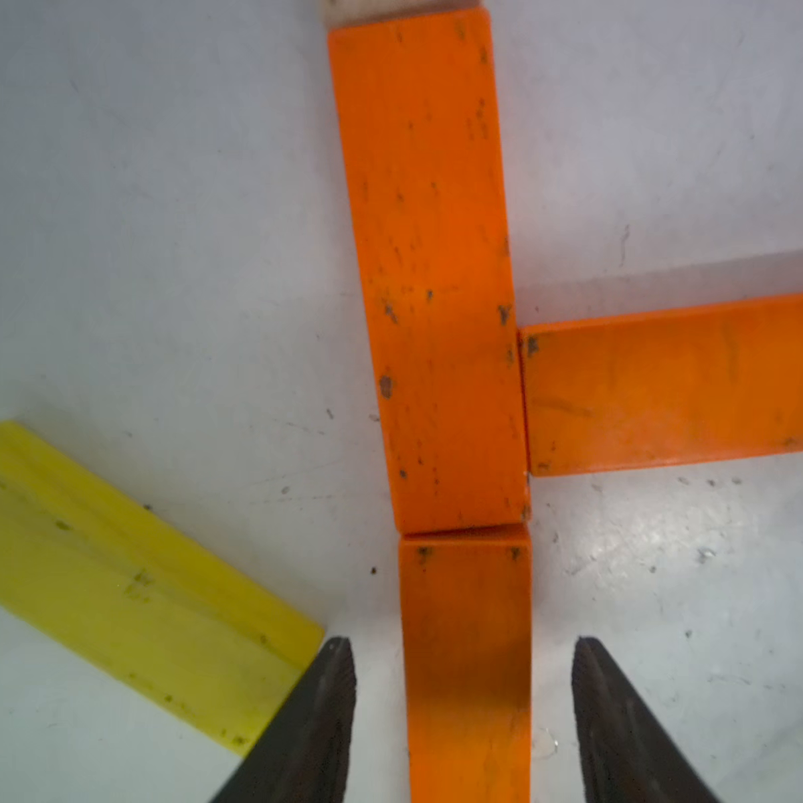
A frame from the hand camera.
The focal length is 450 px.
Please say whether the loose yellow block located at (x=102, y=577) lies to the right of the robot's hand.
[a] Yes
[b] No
[b]
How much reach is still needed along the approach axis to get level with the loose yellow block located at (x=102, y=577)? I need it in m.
0.006 m.
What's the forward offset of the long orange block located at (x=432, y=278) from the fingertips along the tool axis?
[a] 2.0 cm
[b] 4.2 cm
[a]
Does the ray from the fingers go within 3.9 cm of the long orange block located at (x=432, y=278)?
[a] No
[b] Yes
[a]
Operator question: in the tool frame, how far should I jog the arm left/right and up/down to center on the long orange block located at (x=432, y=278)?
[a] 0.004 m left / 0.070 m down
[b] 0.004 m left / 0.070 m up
[b]
